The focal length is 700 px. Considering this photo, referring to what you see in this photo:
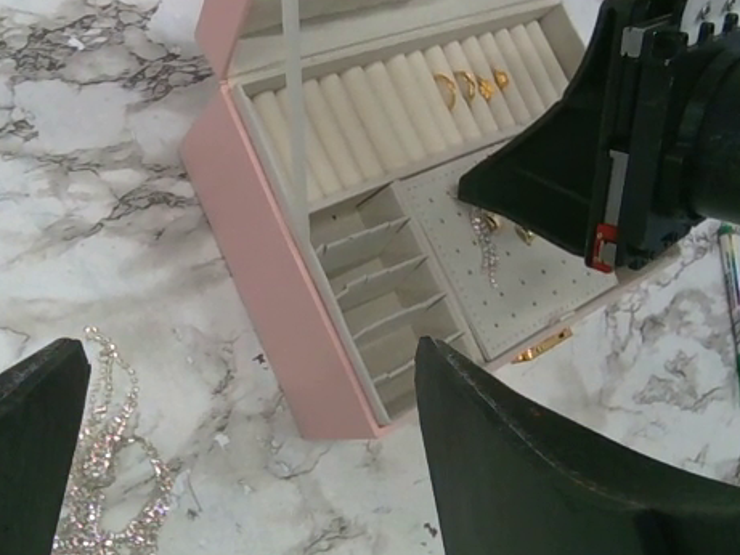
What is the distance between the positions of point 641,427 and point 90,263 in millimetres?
374

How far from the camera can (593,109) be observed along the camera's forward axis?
0.919 ft

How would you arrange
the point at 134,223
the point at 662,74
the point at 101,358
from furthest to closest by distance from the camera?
the point at 134,223
the point at 101,358
the point at 662,74

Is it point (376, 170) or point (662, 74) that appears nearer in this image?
point (662, 74)

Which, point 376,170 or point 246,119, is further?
point 376,170

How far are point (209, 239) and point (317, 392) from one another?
0.102 metres

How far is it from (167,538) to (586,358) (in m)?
0.295

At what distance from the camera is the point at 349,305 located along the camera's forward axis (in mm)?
335

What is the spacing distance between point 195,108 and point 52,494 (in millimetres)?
294

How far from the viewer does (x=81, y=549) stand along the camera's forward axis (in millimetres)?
303

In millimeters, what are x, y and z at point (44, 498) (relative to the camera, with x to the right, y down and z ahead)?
(-57, 39, 116)

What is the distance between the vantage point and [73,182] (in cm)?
33.6

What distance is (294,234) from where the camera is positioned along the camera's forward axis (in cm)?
30.0

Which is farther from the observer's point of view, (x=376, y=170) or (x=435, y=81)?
(x=435, y=81)

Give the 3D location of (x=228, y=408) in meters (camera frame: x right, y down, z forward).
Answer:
(-0.073, 0.067, 0.352)

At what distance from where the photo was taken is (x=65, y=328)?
0.319 metres

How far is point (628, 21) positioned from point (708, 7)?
0.94 inches

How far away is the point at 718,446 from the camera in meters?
0.527

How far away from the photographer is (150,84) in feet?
1.206

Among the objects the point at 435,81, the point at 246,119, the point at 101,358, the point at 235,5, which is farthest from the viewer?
the point at 435,81

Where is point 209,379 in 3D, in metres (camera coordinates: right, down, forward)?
(-0.083, 0.052, 0.350)

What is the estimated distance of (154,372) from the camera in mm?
337

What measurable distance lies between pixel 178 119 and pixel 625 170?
23.1 cm
